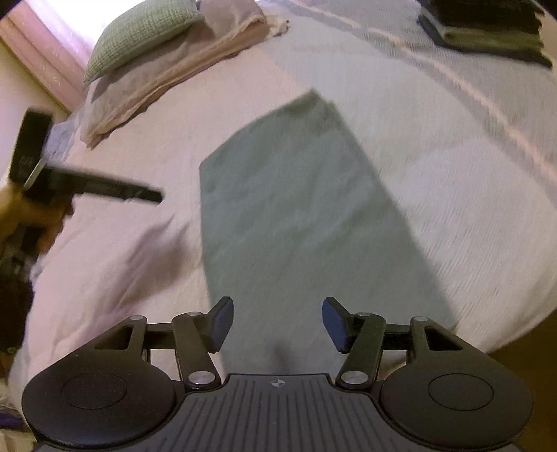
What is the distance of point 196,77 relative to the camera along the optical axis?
0.64m

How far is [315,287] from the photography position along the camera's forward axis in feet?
0.84

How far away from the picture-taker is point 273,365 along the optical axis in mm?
237

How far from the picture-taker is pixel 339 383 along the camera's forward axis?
0.06m

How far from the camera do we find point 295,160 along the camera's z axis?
13.09 inches

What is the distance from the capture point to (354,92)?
1.250ft

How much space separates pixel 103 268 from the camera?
1.395ft

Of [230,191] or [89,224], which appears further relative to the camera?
[89,224]

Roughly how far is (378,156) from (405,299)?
19.6cm

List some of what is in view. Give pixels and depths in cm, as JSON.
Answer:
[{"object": "folded grey garment", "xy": [299, 216], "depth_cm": 29.8}]

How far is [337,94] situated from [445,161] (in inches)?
8.85

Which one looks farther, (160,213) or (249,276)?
(160,213)

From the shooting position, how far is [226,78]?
0.56 metres

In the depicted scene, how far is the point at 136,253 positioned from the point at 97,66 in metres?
0.69

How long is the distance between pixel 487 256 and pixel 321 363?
0.21 metres

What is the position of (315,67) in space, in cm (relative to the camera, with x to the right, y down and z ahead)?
(9.0, -36.5, 45.2)

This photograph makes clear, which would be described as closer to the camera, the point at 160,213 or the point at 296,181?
the point at 296,181

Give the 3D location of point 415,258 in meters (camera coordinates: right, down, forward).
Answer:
(0.143, 0.019, 0.231)
